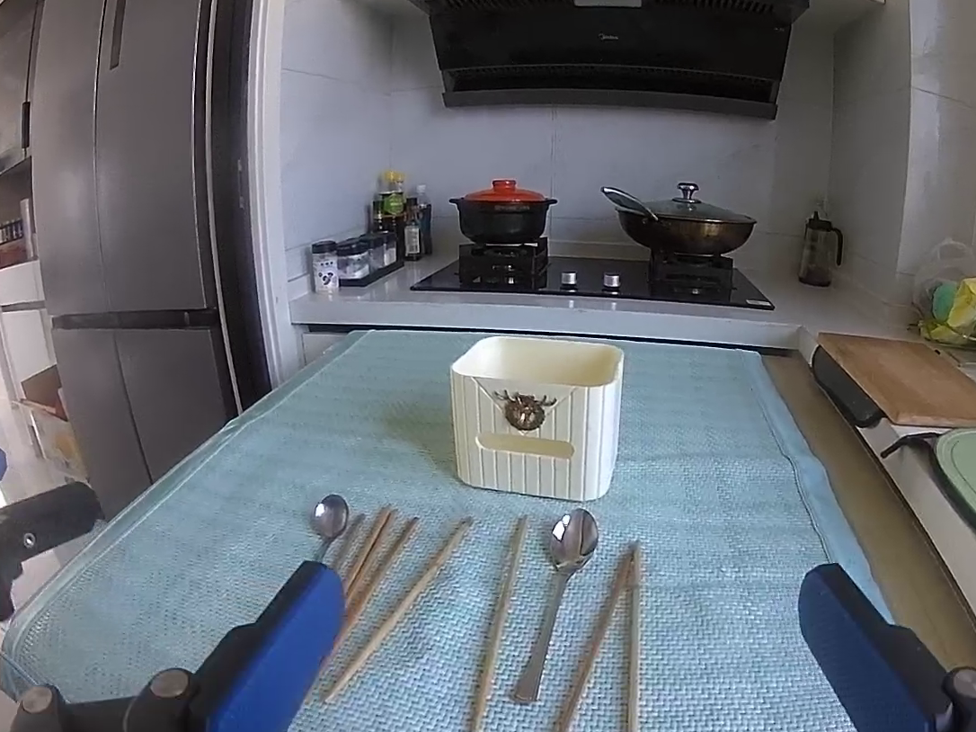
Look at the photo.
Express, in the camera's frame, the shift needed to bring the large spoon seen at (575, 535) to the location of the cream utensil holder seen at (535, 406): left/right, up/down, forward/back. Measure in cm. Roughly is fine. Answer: left: 4 cm / up: 11 cm / forward: 4 cm
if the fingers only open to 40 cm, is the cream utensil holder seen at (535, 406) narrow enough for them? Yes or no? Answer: yes
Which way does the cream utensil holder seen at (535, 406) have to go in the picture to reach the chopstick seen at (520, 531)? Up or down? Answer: down
